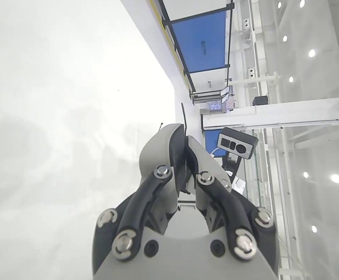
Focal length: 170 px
(1) Between the point at (72, 0) and the point at (323, 17), what's closest to the camera?
Solution: the point at (72, 0)
(2) Need to know the nearer one: the point at (191, 84) or the point at (230, 133).
Solution: the point at (230, 133)
(3) Estimate the distance from the camera to the point at (324, 171). No need to be exact.
Solution: 3.2 metres
(4) From the camera's point of view, how much farther is the point at (263, 151) than the point at (135, 132)? No need to be exact.
Solution: 4.2 metres
